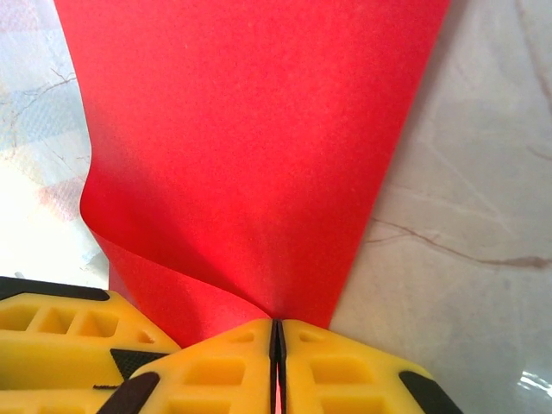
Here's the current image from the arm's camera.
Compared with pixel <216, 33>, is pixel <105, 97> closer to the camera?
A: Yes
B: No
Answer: B
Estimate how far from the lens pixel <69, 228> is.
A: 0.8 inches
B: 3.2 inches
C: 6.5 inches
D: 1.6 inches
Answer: C
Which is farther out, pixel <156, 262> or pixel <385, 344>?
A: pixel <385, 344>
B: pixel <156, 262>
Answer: B
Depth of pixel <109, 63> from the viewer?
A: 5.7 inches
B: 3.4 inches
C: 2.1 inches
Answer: B
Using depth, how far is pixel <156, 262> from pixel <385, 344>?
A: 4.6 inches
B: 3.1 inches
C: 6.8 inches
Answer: B
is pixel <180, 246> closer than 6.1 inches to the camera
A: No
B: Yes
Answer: B
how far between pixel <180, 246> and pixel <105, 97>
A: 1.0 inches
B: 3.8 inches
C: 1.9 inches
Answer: C
